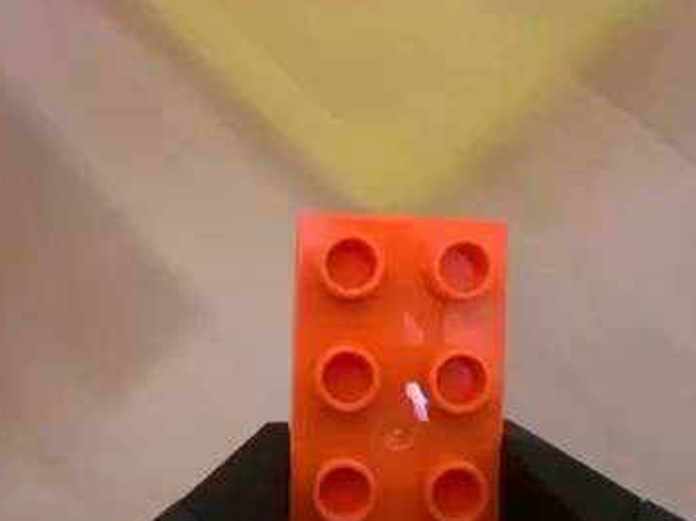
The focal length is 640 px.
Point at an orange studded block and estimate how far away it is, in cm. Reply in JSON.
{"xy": [395, 429], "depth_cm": 8.9}
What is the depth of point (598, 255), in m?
0.194
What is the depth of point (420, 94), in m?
0.216
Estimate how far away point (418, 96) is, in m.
0.216
